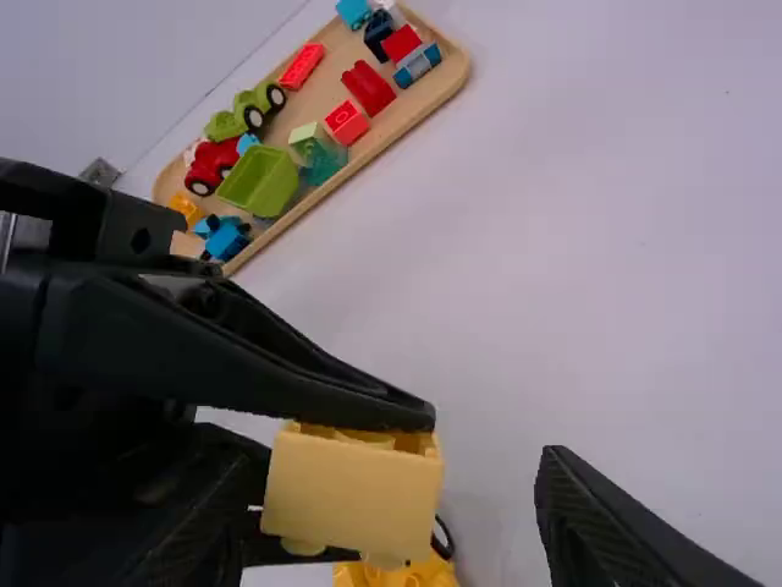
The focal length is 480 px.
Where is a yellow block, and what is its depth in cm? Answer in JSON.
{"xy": [352, 493], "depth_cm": 9.1}
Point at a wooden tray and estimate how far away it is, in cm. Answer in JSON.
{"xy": [455, 75], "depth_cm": 43.0}
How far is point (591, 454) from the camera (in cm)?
23.8
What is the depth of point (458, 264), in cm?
33.4
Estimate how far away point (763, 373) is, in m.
0.218
